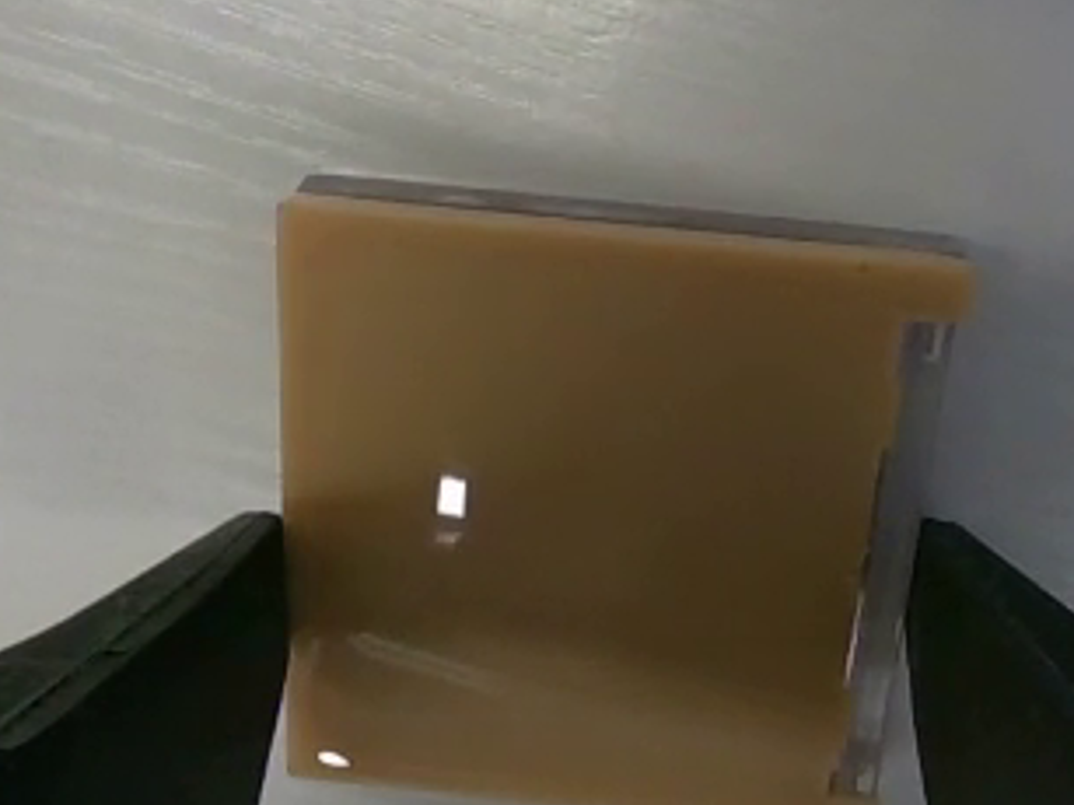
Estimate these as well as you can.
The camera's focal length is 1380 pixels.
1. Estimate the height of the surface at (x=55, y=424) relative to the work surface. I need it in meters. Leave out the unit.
0.000
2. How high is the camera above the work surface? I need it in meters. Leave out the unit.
0.133
